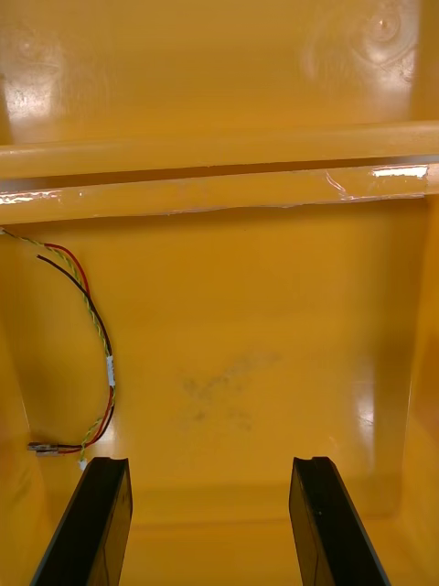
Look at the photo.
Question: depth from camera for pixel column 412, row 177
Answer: roughly 16.7 cm

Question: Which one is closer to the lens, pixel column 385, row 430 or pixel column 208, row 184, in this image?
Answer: pixel column 208, row 184

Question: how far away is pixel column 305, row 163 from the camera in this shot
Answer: roughly 16.6 cm

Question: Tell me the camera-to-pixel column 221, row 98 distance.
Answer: roughly 21.5 cm

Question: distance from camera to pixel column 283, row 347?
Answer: roughly 26.4 cm

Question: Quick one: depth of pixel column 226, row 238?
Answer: roughly 24.1 cm

